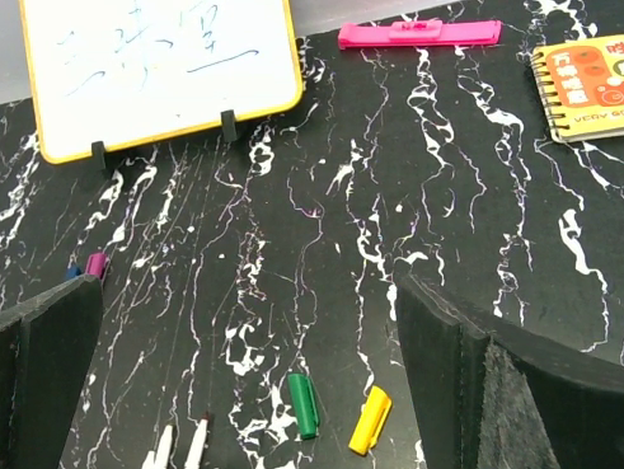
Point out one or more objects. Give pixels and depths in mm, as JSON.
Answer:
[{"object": "yellow cap", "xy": [370, 421], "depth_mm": 318}, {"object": "green cap", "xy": [303, 404], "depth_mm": 335}]

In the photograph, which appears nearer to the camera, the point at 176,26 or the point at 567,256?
the point at 567,256

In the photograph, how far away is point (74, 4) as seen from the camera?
20.33 inches

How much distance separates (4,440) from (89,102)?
495mm

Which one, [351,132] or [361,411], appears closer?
[361,411]

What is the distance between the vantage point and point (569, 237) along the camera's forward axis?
0.36m

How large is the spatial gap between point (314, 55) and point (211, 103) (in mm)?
137

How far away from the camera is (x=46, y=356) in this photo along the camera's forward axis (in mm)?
105

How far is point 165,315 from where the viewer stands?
0.41m

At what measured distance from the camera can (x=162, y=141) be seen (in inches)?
21.11

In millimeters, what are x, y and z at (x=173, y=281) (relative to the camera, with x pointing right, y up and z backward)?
(-121, -41, -429)

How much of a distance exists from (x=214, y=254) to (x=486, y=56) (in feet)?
1.03

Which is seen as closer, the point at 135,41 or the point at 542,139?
the point at 542,139

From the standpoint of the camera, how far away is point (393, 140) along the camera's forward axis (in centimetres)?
45.1

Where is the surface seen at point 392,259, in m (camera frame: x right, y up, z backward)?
(0.060, -0.019, -0.387)

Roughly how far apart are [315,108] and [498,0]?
21.7 cm

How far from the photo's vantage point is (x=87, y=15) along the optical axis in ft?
1.69

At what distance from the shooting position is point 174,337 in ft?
1.31
